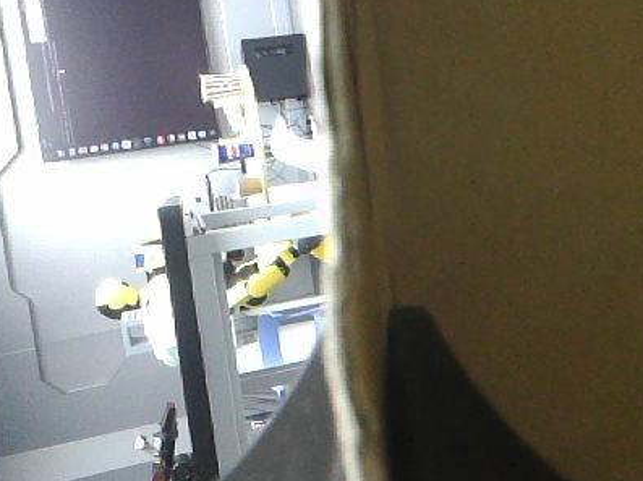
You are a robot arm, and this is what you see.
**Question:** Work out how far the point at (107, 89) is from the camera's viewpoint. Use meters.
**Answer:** ~4.675 meters

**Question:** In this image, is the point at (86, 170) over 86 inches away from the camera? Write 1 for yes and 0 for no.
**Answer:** 1

